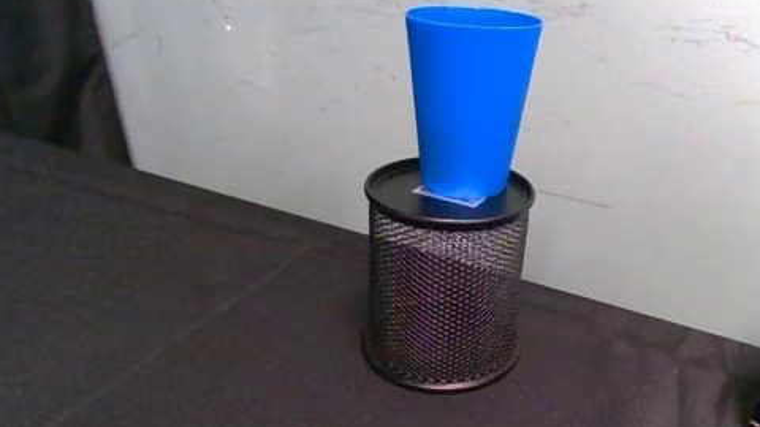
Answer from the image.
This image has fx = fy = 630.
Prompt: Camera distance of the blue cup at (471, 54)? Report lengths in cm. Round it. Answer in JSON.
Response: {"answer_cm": 25}

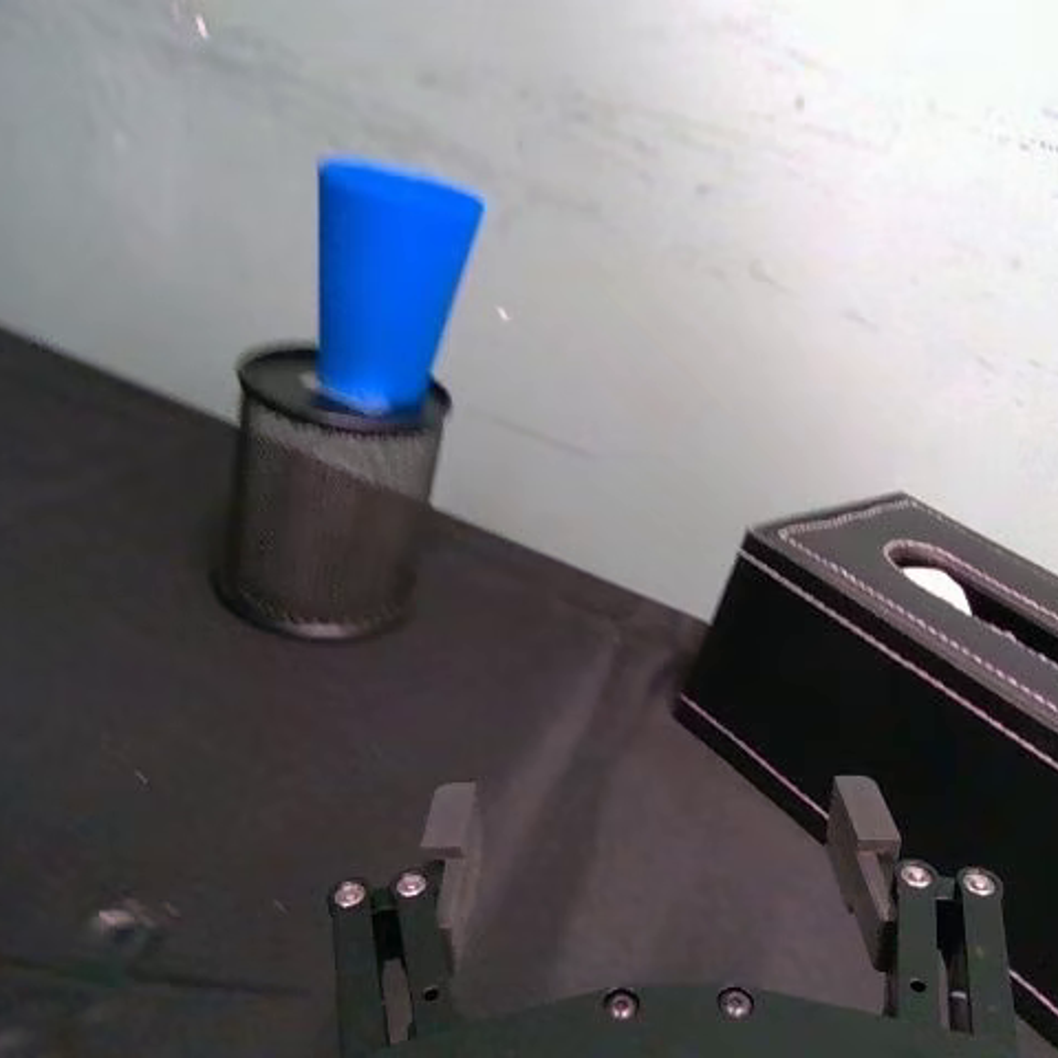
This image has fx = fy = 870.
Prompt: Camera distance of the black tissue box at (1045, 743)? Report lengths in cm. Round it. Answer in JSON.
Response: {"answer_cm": 26}

